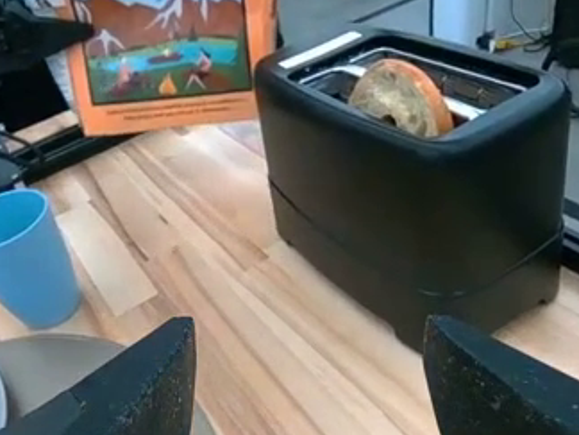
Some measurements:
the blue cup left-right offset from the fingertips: 19.5 centimetres left
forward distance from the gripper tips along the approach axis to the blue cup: 30.7 centimetres
